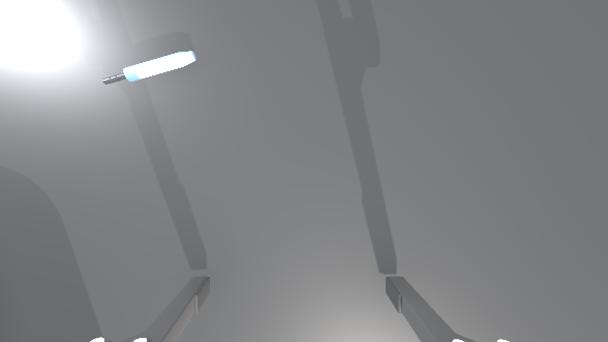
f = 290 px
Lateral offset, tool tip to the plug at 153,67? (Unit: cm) 7.6 centimeters left
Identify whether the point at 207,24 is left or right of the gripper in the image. left
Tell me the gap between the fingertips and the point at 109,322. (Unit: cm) 11.2 centimeters
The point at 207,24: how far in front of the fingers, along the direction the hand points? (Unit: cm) 0.7 centimeters
